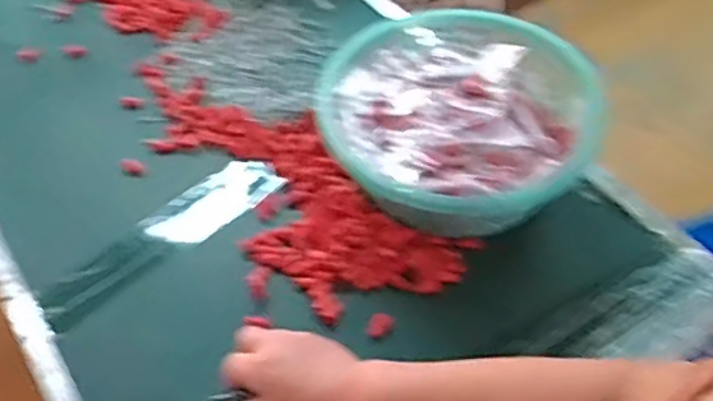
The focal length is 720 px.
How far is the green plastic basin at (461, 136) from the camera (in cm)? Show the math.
Edges: (314, 112), (608, 112)
True size ≈ 31.4 cm
Apparent size = 608 − 314 = 294 px
Distance from the camera = focal length × true size ÷ apparent size = 720 × 31.4 ÷ 294 = 76.9 cm
